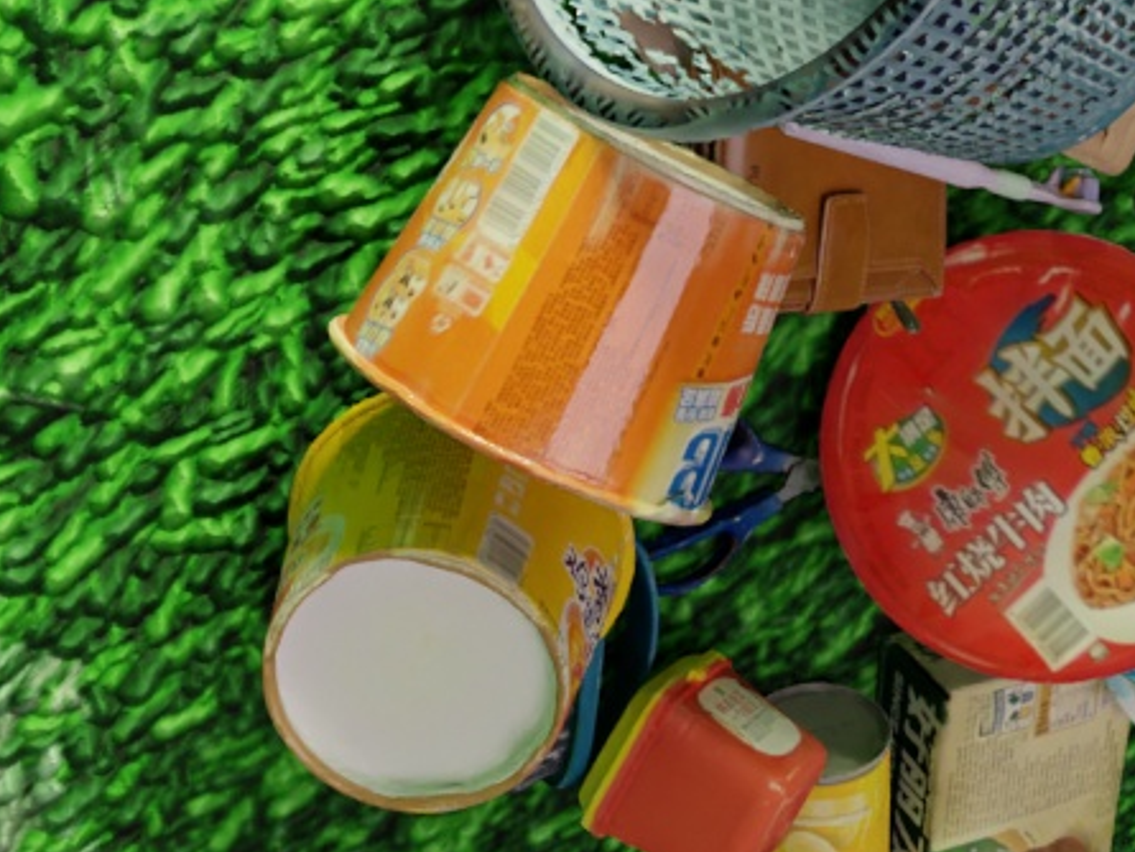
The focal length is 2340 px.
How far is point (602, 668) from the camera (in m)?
0.951
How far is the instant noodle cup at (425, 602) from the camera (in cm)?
86.9
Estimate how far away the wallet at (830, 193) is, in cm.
94.0
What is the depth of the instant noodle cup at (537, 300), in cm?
82.7
